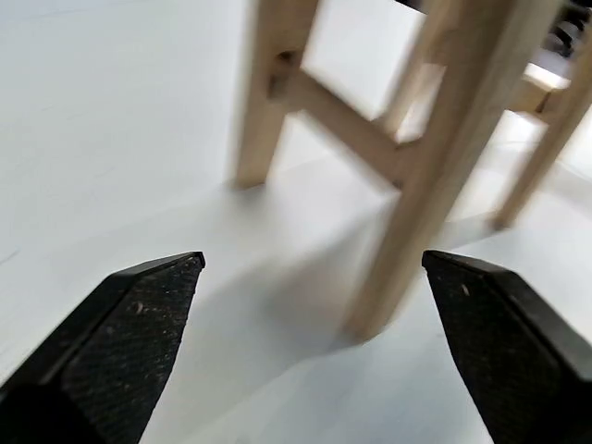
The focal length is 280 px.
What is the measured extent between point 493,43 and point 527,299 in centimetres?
7.1

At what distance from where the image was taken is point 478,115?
0.10 metres

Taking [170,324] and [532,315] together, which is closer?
[532,315]

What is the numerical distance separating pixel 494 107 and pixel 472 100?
1.3 cm

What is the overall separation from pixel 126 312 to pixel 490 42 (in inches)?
4.62

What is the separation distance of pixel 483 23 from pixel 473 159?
0.152 ft

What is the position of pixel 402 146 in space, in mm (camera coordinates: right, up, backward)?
(42, 40, -120)

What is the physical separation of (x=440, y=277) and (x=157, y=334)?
3.27 inches

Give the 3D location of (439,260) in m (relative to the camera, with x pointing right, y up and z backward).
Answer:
(0.043, -0.006, -0.089)

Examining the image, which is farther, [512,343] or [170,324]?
[170,324]

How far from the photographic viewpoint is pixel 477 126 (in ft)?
0.32

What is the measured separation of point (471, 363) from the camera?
72mm

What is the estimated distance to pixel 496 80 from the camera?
0.09 meters

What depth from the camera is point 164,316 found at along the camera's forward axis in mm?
76

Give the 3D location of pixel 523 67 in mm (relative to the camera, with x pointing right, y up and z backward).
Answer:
(70, 56, -89)

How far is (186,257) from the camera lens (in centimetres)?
9.1

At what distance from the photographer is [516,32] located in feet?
0.26

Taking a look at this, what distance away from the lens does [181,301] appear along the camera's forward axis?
86 millimetres

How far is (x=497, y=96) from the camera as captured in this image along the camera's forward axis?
95 millimetres
